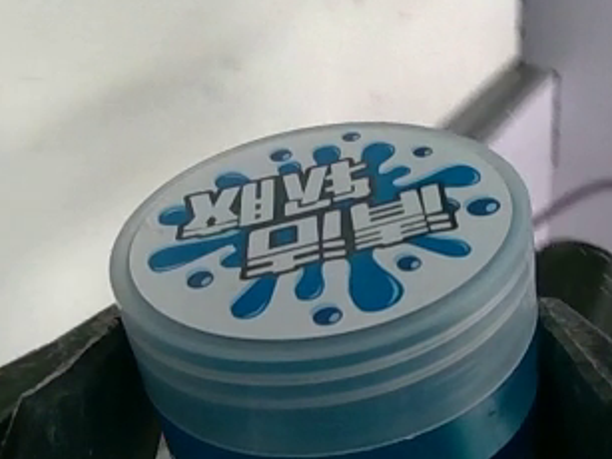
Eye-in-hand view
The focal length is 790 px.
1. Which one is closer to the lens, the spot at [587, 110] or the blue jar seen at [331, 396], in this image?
the blue jar seen at [331, 396]
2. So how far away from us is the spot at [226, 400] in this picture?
10.0 centimeters
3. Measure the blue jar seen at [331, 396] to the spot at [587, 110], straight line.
65.0 centimeters
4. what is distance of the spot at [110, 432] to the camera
11.6 centimeters
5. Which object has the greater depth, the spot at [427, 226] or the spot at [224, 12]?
the spot at [224, 12]
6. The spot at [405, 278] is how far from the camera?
10.1 centimeters
